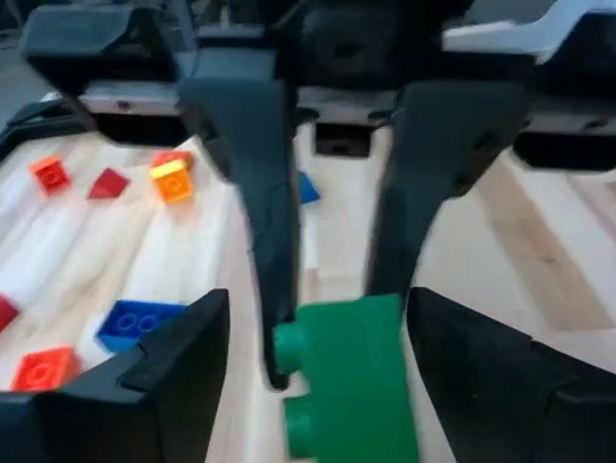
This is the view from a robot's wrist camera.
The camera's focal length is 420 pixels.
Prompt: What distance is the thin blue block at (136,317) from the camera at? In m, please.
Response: 0.282 m

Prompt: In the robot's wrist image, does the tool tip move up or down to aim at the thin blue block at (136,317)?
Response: down

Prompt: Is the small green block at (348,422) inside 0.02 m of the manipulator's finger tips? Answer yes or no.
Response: no

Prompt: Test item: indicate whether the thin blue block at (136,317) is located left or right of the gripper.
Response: left

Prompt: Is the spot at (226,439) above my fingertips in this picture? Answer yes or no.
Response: no

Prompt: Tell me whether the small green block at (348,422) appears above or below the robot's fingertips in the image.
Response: below

